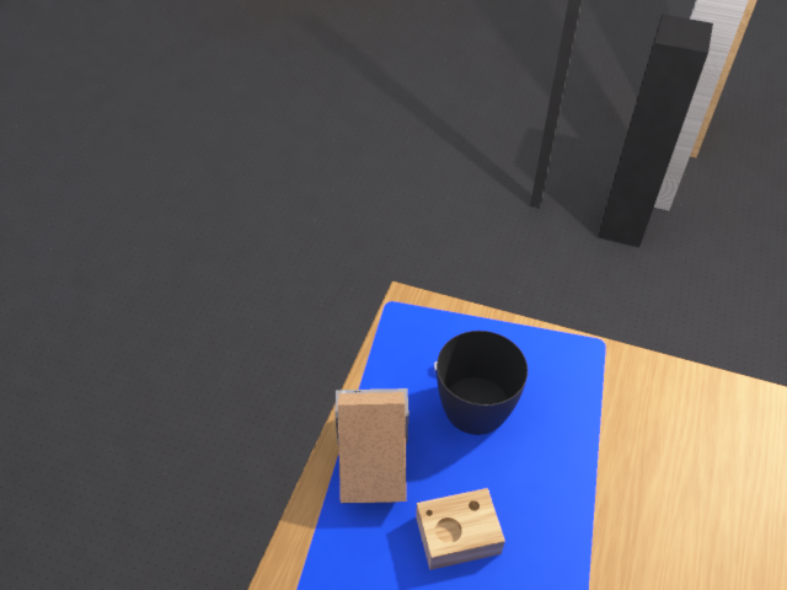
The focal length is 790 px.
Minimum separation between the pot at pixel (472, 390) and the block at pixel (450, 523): 82mm
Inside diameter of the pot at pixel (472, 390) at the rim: 111mm
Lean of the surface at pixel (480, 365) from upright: 12°
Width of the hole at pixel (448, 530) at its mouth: 31mm
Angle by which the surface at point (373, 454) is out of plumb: 41°
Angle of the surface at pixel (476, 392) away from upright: 90°
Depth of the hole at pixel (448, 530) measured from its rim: 11mm
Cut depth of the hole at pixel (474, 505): 15mm
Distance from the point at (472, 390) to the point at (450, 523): 200mm
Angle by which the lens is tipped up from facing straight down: 40°
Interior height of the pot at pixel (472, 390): 88mm
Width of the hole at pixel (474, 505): 13mm
